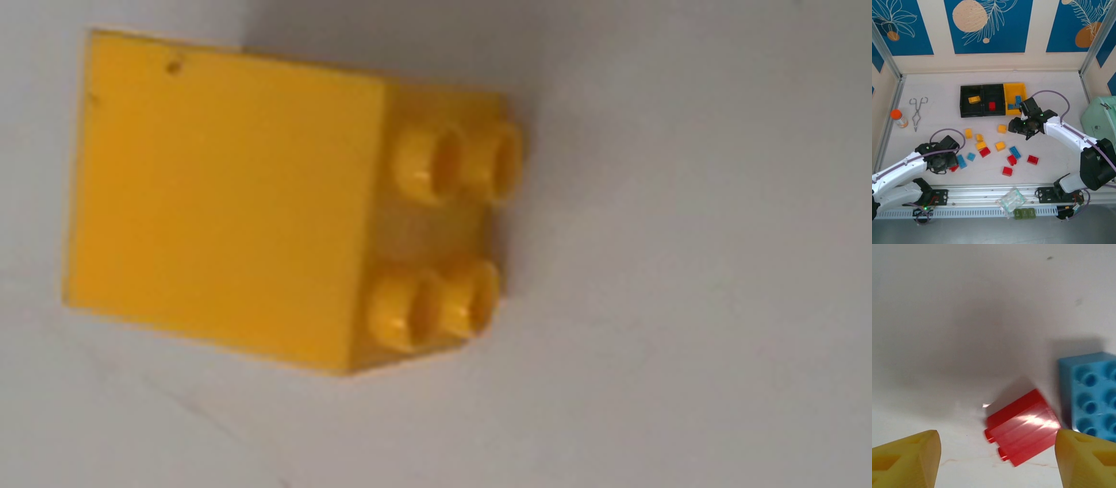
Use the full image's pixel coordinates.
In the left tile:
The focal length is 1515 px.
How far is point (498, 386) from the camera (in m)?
0.188
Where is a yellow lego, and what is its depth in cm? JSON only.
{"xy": [279, 201], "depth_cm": 16.1}
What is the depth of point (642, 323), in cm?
17.9
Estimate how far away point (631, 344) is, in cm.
18.0
